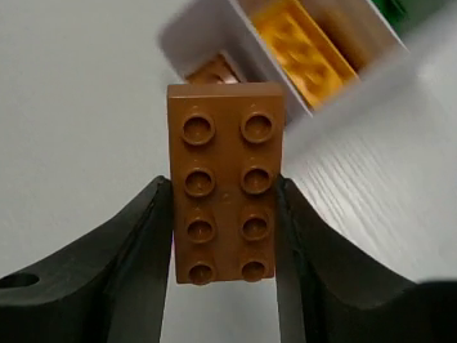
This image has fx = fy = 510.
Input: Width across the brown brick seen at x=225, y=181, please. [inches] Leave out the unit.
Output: 1.1
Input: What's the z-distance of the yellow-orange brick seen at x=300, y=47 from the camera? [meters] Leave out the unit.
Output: 0.291
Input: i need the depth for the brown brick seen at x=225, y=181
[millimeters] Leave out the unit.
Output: 144
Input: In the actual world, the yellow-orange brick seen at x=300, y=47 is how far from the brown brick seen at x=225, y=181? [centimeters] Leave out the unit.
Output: 16.5
